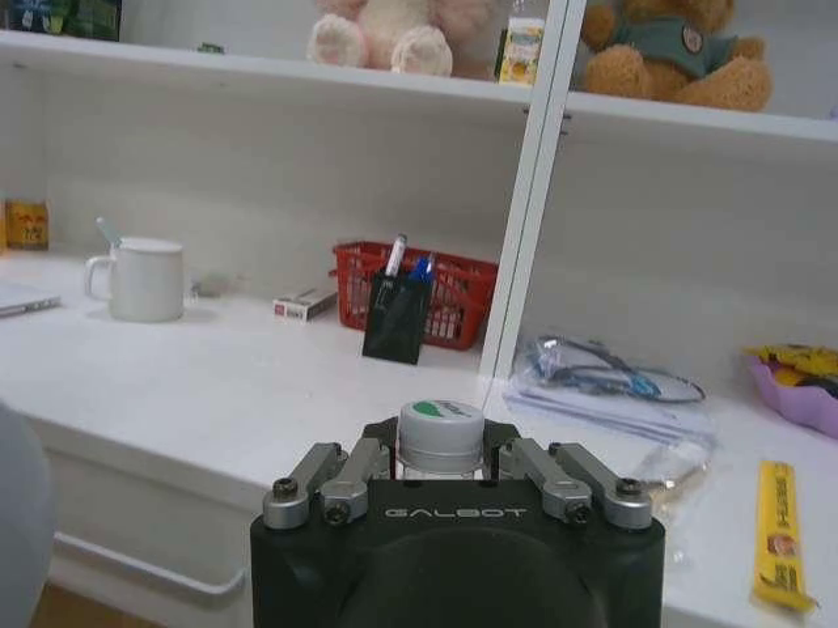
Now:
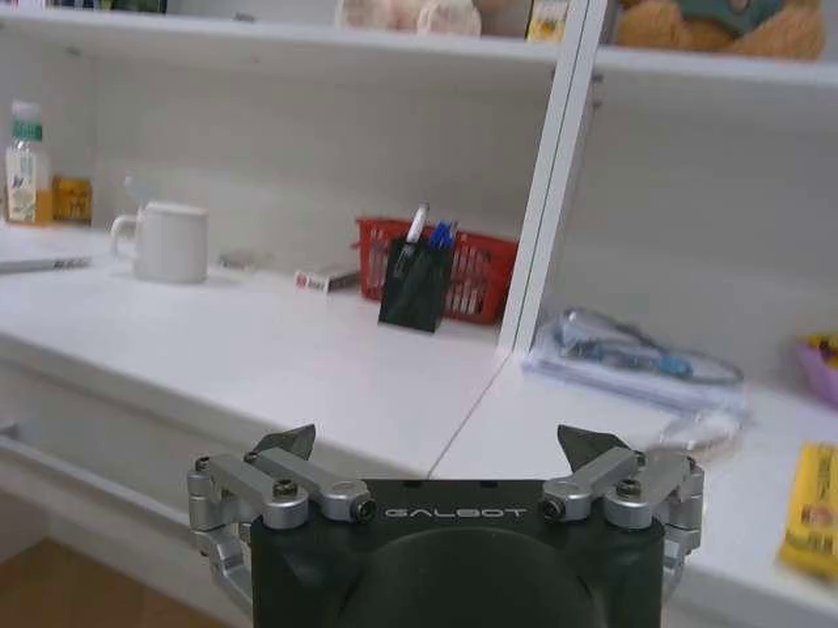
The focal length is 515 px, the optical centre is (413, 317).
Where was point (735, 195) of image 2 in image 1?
[691, 218]
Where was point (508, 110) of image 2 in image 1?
[477, 135]
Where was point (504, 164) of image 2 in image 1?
[475, 187]
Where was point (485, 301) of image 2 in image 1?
[462, 326]
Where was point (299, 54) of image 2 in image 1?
[270, 84]
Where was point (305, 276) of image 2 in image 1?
[283, 305]
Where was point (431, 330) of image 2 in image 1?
[413, 362]
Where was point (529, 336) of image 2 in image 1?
[509, 364]
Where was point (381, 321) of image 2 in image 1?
[364, 355]
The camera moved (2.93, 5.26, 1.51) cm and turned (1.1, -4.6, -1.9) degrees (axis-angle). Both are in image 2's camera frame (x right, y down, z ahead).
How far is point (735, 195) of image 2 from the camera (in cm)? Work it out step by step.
Same point in image 1: (691, 218)
Lens distortion: small
With the camera's turn undone = (691, 218) rotated by (-1.1, 4.6, 1.9) degrees = (749, 234)
Disparity in y = 234 - 195 = 39 px
Pixels from centre = 234 - 317 = -83 px
Depth = (focal length * move down - pixels from centre * move ahead) / disparity = (515 * 5.26 - (-83) * 1.51) / 39 = (2708.9 - (-125.33)) / 39 = 2834.23 / 39 = 72.7 cm
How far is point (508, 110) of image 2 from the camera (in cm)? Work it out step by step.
Same point in image 1: (477, 135)
Lens distortion: small
With the camera's turn undone = (477, 135) rotated by (-1.1, 4.6, 1.9) degrees = (525, 147)
Disparity in y = 147 - 110 = 37 px
Pixels from centre = 147 - 317 = -170 px
Depth = (focal length * move down - pixels from centre * move ahead) / disparity = (515 * 5.26 - (-170) * 1.51) / 37 = (2708.9 - (-256.7)) / 37 = 2965.6 / 37 = 80.2 cm
